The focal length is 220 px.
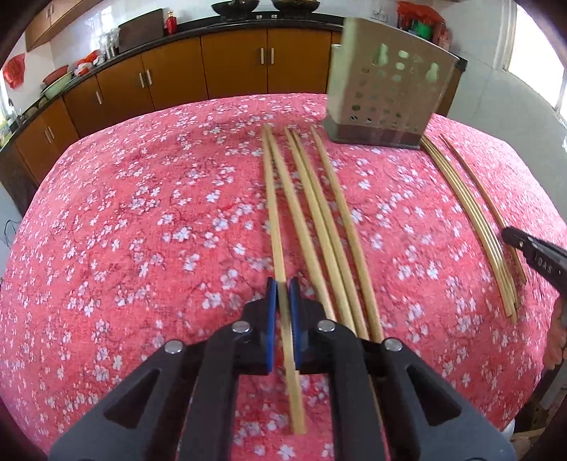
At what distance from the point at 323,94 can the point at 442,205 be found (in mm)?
255

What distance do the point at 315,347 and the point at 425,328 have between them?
93 millimetres

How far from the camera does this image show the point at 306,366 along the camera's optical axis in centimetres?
6.7

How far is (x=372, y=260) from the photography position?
0.462ft

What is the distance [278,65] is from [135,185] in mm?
1283

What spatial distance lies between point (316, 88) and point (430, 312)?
4.782 ft

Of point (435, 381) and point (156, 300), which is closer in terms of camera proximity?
point (435, 381)

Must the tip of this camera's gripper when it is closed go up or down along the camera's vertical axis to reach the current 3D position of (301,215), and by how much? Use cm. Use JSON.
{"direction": "up", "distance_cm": 4.6}

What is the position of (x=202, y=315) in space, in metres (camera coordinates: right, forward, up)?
(-0.048, 0.117, -0.050)

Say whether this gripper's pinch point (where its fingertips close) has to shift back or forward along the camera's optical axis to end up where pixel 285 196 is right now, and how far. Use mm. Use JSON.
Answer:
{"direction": "forward", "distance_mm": 41}

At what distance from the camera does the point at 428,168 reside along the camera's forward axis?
0.681 feet

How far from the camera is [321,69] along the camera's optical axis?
1.07 meters

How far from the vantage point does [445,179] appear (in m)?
0.20

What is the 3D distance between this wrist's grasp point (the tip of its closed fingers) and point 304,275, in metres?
0.02

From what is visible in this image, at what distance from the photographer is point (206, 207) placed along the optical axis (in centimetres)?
16.3

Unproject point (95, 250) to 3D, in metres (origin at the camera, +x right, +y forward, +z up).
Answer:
(-0.161, 0.135, -0.017)

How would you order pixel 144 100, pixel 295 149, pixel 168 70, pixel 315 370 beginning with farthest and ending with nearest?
pixel 144 100, pixel 168 70, pixel 295 149, pixel 315 370

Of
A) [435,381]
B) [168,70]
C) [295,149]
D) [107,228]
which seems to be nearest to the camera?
[435,381]

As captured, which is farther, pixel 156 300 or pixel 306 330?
pixel 156 300

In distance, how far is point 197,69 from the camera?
0.96 metres

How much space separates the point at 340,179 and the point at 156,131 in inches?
9.80

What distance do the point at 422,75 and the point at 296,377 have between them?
0.28 m

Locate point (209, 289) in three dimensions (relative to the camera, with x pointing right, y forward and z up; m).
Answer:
(-0.045, 0.127, -0.036)

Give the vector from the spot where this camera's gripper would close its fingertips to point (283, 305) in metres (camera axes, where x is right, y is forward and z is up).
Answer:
(0.001, -0.011, -0.008)

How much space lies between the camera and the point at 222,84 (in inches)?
42.59

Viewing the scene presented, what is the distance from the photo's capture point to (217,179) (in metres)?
0.18

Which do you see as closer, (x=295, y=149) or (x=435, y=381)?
(x=435, y=381)
